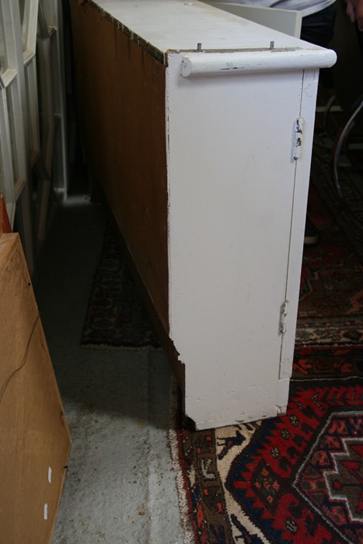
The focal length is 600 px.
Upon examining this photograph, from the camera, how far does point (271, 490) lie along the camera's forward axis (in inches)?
46.8

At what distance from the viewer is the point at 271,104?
3.50 feet

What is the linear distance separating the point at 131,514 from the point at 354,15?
166 centimetres

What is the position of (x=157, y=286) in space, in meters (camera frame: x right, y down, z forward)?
(-0.05, 0.03, 1.31)

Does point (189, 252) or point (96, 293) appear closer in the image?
point (189, 252)

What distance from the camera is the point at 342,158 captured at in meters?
2.98

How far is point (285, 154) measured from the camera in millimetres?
1112

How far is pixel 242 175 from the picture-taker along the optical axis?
1.11 m

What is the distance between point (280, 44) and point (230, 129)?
0.58ft

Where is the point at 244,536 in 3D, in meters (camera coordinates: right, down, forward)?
(0.11, 0.48, 1.09)

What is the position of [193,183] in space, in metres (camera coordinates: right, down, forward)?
(0.02, -0.16, 1.08)

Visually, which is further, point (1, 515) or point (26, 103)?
point (26, 103)

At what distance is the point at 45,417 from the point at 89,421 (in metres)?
0.29

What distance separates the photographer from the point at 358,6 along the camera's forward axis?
6.12ft

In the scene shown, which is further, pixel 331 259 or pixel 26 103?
pixel 331 259

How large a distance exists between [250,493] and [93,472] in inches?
12.7

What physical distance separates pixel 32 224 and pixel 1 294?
96 cm

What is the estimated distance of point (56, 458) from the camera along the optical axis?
3.81ft

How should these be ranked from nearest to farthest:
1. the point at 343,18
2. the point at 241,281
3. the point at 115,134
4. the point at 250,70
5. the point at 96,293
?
1. the point at 250,70
2. the point at 241,281
3. the point at 115,134
4. the point at 96,293
5. the point at 343,18

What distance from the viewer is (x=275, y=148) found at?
1103 millimetres

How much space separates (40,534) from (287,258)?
68 cm

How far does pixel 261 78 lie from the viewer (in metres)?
1.04

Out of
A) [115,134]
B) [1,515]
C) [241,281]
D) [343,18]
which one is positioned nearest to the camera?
[1,515]
